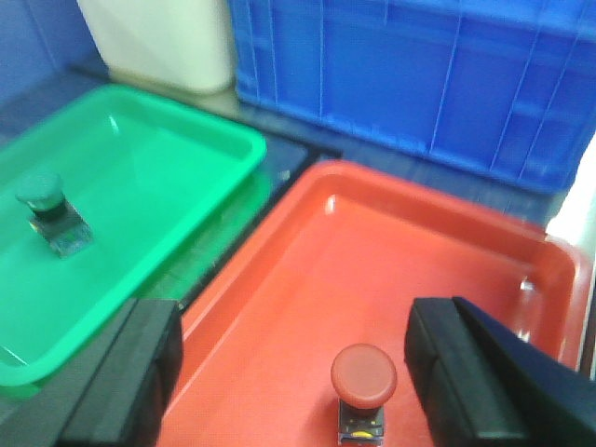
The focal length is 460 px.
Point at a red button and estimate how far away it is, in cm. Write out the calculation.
Pixel: (363, 372)
Opposite edges: (331, 376), (396, 376)
Size in pixels = 396 - 331 = 65 px
Real size ≈ 3.7 cm
Depth = focal length × real size / size in pixels = 460 × 3.7 / 65 = 26.2 cm
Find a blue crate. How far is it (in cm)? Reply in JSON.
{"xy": [477, 86], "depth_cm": 44.3}
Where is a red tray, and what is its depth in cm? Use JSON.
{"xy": [358, 241], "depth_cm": 43.5}
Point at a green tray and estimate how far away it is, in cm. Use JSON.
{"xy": [145, 163], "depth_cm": 53.2}
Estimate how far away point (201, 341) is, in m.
0.354
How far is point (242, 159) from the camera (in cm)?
52.3
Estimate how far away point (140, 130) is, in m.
0.577
